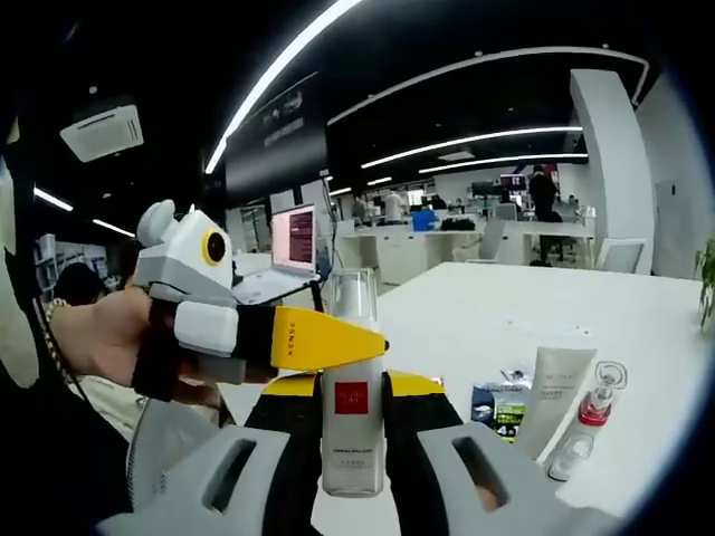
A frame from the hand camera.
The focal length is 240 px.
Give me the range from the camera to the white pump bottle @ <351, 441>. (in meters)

0.084 meters

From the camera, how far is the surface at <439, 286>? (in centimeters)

89.3 centimeters

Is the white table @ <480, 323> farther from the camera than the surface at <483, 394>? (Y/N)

Y

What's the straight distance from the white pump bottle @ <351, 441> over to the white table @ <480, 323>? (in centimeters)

58.3 centimeters

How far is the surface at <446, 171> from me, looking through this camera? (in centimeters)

513.5 centimeters

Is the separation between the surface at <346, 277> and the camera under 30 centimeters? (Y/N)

Y

